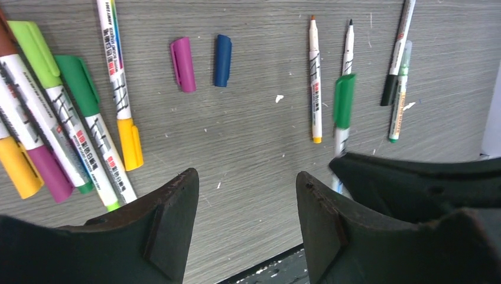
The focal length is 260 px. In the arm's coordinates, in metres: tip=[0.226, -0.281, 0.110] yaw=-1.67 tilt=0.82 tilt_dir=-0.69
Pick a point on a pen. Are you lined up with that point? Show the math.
Pen: pixel (127, 129)
Going straight down, the gripper lands at: (194, 144)
Gap right in the picture ≈ -0.053 m
Gap up in the picture ≈ 0.019 m
Picture right, in the arm's axes = (cos(yaw), sin(yaw)) = (cos(-1.67), sin(-1.67)) = (-0.099, -0.995)
Picture up, in the arm's axes = (-sin(yaw), cos(yaw)) = (0.995, -0.099)
Move = gap right * picture right + gap up * picture up = -0.053 * (-0.099, -0.995) + 0.019 * (0.995, -0.099) = (0.024, 0.051) m
New position = tip + move = (0.226, -0.281) + (0.024, 0.051) = (0.250, -0.230) m
Distance to move = sqrt(0.024^2 + 0.051^2) = 0.056 m
Lined up (within 0.02 m)? 0.056 >= 0.02, so no
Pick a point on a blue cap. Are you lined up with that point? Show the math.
Blue cap: pixel (223, 44)
Going straight down, the gripper lands at: (194, 144)
Gap right in the picture ≈ 0.024 m
Gap up in the picture ≈ 0.083 m
Picture right, in the arm's axes = (cos(yaw), sin(yaw)) = (cos(-1.67), sin(-1.67)) = (-0.099, -0.995)
Picture up, in the arm's axes = (-sin(yaw), cos(yaw)) = (0.995, -0.099)
Move = gap right * picture right + gap up * picture up = 0.024 * (-0.099, -0.995) + 0.083 * (0.995, -0.099) = (0.080, -0.032) m
New position = tip + move = (0.226, -0.281) + (0.080, -0.032) = (0.306, -0.313) m
Distance to move = sqrt(0.080^2 + (-0.032)^2) = 0.086 m
Lined up (within 0.02 m)? 0.086 >= 0.02, so no
